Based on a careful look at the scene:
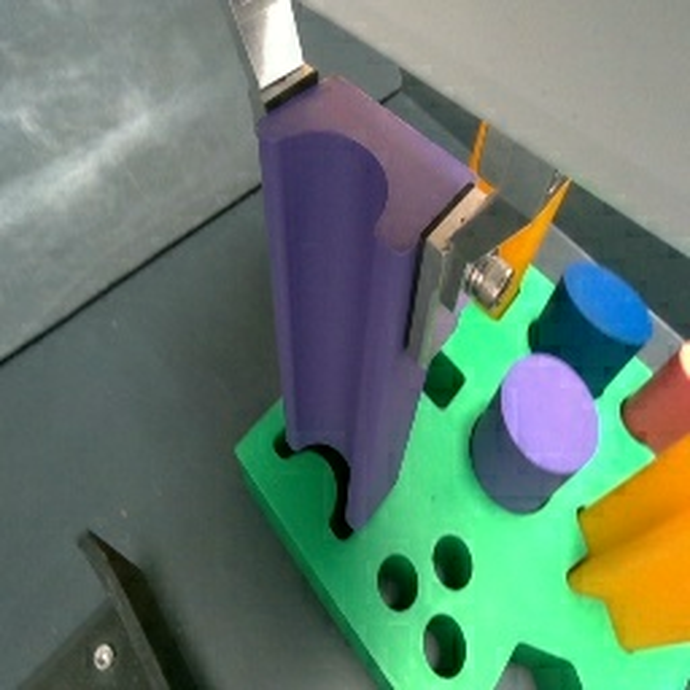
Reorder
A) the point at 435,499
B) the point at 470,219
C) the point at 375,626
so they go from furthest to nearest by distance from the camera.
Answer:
the point at 435,499 → the point at 375,626 → the point at 470,219

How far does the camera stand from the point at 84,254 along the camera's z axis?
1.097ft

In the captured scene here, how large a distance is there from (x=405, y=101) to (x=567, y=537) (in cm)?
38.0

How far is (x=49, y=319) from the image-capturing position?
1.068 feet

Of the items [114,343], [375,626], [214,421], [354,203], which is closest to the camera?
[354,203]

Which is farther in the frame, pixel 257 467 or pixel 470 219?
pixel 257 467

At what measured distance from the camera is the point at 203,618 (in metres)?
0.254

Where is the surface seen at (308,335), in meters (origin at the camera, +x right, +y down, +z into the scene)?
(-0.013, -0.003, 0.193)

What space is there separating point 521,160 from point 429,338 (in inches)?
1.84

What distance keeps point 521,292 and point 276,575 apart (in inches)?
8.91

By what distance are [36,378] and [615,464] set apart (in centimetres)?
40.3

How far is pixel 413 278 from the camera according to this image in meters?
0.113

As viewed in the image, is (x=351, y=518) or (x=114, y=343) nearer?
(x=351, y=518)

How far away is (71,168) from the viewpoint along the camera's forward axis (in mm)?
327

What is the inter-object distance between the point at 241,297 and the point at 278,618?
189 mm

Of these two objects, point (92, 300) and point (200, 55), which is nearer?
point (92, 300)

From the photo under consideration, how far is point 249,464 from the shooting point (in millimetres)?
244

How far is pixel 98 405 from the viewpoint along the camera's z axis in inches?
12.12

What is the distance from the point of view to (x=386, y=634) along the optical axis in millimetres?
211

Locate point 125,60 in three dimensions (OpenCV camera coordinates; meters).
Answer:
(-0.174, -0.175, 0.342)

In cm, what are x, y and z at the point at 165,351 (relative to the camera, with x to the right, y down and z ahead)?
(-13.4, 0.4, 32.9)

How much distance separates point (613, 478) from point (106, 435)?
0.335 m

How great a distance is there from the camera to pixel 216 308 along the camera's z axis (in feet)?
1.142
